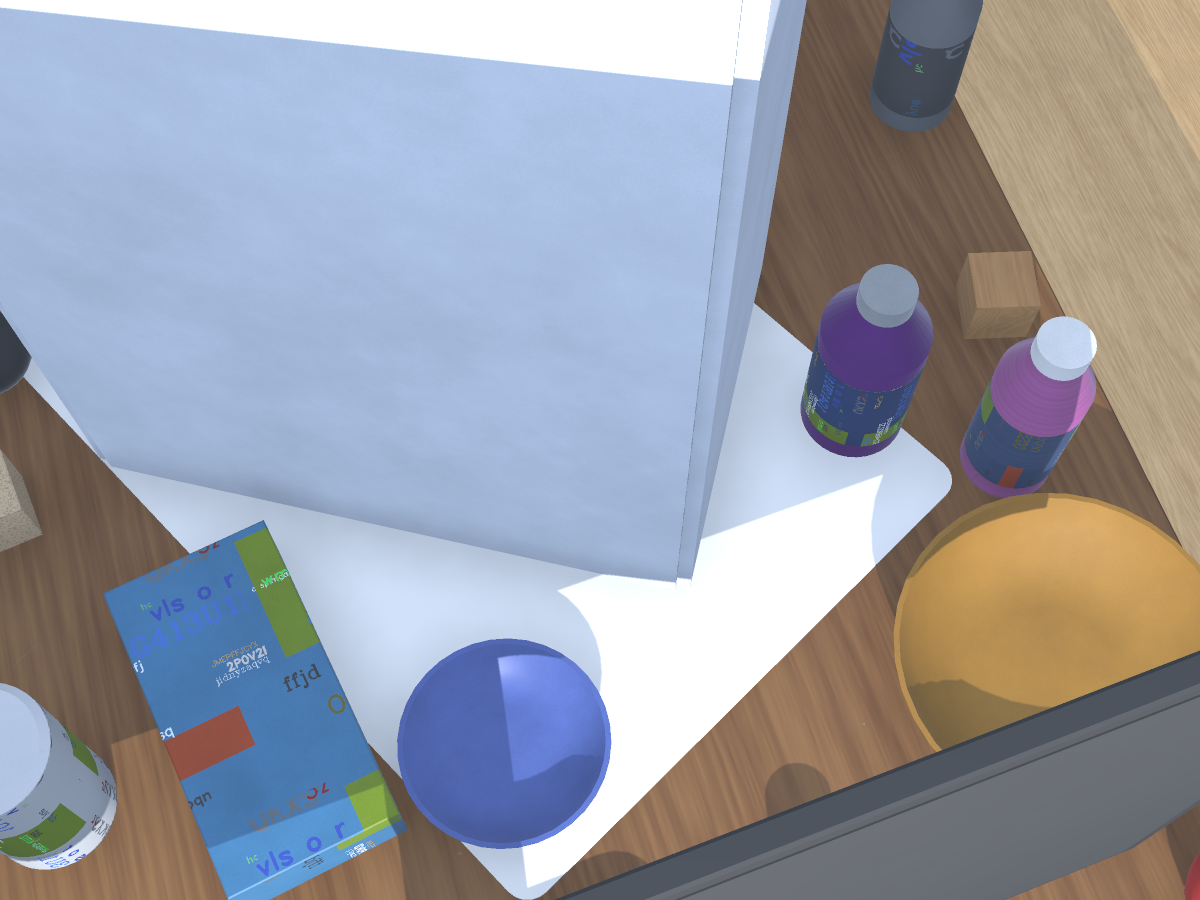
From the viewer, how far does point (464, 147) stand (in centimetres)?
56.2

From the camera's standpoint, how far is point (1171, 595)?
2.902 ft

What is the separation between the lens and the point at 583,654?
2.926ft

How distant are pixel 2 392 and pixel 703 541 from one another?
1.361ft

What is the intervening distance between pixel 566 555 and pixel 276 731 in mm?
182

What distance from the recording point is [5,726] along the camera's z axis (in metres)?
0.753

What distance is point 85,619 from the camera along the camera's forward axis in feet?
2.963

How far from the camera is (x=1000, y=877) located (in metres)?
0.600

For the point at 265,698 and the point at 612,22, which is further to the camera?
the point at 265,698

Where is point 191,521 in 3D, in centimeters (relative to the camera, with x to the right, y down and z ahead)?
(-23.2, 4.1, 92.6)

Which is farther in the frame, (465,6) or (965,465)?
(965,465)

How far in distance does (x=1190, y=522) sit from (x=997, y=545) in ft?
3.060

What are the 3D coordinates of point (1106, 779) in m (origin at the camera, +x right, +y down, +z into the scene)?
(0.140, 0.091, 0.451)

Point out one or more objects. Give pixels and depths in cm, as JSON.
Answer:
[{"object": "cube", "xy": [997, 295], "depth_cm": 94.6}, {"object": "bowl", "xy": [1038, 611], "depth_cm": 89.9}]

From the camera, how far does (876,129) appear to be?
3.413 feet

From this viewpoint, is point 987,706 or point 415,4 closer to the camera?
point 415,4

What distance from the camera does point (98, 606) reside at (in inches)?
35.68

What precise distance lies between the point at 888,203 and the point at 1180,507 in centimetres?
87.8
